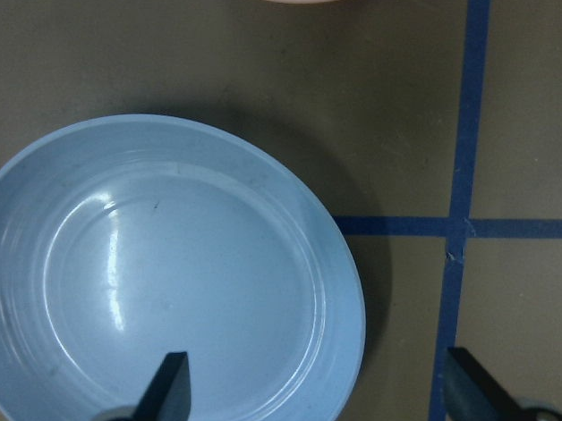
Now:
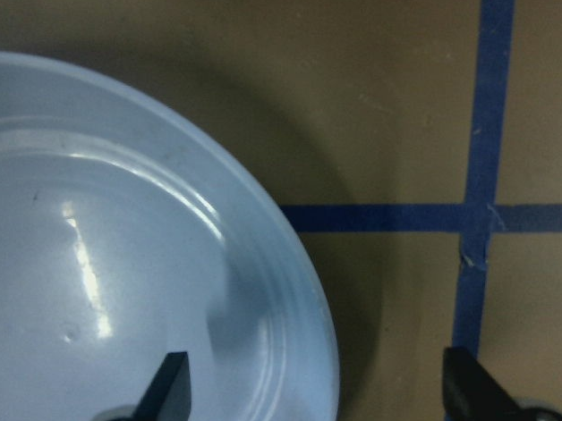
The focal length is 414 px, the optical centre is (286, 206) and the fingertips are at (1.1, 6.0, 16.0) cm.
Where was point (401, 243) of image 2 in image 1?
[406, 243]
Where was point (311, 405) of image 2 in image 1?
[343, 354]
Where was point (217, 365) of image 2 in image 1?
[274, 327]
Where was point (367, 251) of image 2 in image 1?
[382, 248]
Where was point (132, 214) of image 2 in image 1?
[223, 220]
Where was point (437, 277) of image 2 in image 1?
[429, 267]
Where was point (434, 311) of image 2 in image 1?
[427, 291]
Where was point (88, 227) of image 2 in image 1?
[190, 228]
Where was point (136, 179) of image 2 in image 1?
[228, 195]
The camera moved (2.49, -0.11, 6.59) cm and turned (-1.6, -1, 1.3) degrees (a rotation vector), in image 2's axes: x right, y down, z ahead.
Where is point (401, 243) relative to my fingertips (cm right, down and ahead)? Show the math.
Same point in image 1: (406, 243)
Lens distortion: small
With the camera's turn undone = (406, 243) rotated by (1.6, 1, -1.3) degrees = (414, 229)
Shift in y = 229 - 243 = -14 px
Pixels from centre = 229 - 206 = 23 px
Depth = (focal length · move down - pixels from centre · move ahead) / shift = (414 · (-0.11) - 23 · 6.59) / (-14) = (-45.54 - 151.57) / (-14) = -197.11 / (-14) = 14.1 cm
Right of the camera = (x - centre x) · depth / focal length = (401 - 286) · 14.1 / 414 = 3.9 cm
Down from the camera = (y - centre y) · depth / focal length = (243 - 206) · 14.1 / 414 = 1.3 cm
Offset = (right, down, depth) - fingertips = (3.9, 1.3, 14.1) - (1.1, 6.0, 16.0) = (2.8, -4.7, -1.9) cm
Between the fingers? no
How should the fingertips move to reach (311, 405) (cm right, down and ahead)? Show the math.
Same point in image 1: (343, 354)
Lens distortion: small
With the camera's turn undone = (343, 354) rotated by (1.6, 1, -1.3) degrees = (353, 340)
Shift in y = 340 - 405 = -65 px
Pixels from centre = 340 - 206 = 134 px
Depth = (focal length · move down - pixels from centre · move ahead) / shift = (414 · (-0.11) - 134 · 6.59) / (-65) = (-45.54 - 883.06) / (-65) = -928.6 / (-65) = 14.3 cm
Right of the camera = (x - centre x) · depth / focal length = (311 - 286) · 14.3 / 414 = 0.9 cm
Down from the camera = (y - centre y) · depth / focal length = (405 - 206) · 14.3 / 414 = 6.9 cm
Offset = (right, down, depth) - fingertips = (0.9, 6.9, 14.3) - (1.1, 6.0, 16.0) = (-0.2, 0.9, -1.7) cm
Between the fingers? yes
